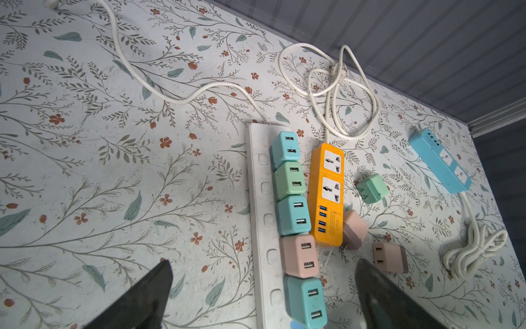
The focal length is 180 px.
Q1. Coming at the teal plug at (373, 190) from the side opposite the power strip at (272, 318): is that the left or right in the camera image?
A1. right

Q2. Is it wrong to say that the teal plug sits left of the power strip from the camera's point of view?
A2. yes

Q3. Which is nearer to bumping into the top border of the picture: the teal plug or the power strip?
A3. the teal plug

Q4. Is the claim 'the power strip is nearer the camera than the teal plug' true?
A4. yes

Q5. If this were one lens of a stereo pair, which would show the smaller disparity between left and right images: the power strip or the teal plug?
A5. the teal plug

